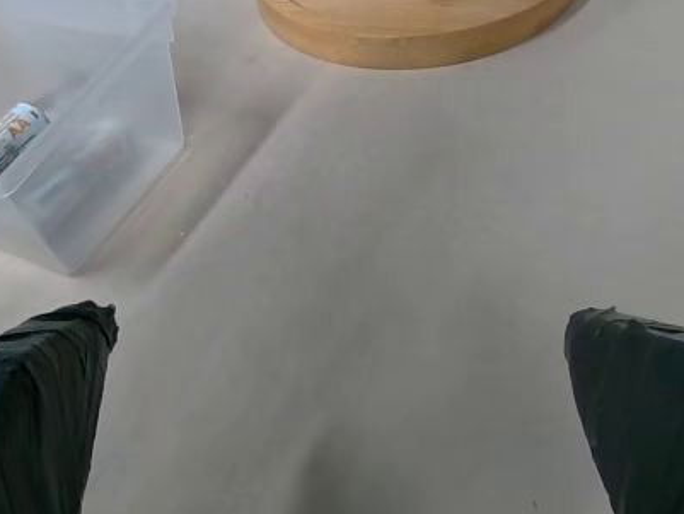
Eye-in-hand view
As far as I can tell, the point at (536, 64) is 9.3 in from the camera.
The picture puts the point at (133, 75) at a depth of 8.0 in.
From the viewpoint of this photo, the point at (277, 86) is 9.6 in away.
